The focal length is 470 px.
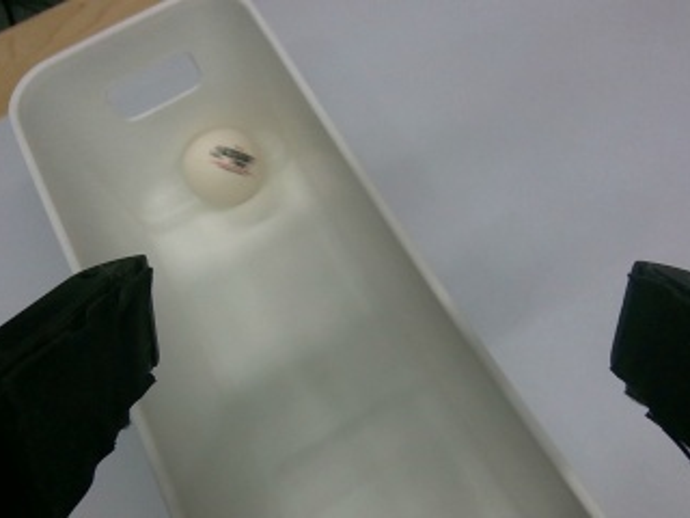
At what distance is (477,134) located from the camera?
25.6cm

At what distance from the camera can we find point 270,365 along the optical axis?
0.742ft

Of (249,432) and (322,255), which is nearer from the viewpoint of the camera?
(249,432)

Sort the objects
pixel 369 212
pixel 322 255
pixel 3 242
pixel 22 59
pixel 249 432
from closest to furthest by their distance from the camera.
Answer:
pixel 369 212
pixel 249 432
pixel 322 255
pixel 3 242
pixel 22 59

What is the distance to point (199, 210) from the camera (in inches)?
9.97

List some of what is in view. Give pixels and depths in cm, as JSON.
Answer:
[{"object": "small cream ball", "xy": [221, 167], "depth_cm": 22.4}, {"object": "bin", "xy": [369, 357], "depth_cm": 22.4}]

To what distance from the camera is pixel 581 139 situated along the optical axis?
0.251 m

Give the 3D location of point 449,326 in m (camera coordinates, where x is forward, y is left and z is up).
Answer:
(0.144, -0.032, -0.021)

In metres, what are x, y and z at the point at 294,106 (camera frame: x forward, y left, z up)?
(0.183, 0.020, 0.059)

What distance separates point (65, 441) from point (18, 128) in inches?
5.80

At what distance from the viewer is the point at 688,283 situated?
0.242ft

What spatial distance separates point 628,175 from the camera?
24.2 centimetres

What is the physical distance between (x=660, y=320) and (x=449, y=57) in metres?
0.235

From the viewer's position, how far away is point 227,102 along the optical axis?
0.229 metres

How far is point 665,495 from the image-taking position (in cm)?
19.7

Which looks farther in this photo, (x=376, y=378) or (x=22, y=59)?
(x=22, y=59)

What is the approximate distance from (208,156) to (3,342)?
0.576ft

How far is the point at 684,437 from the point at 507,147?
0.202 metres
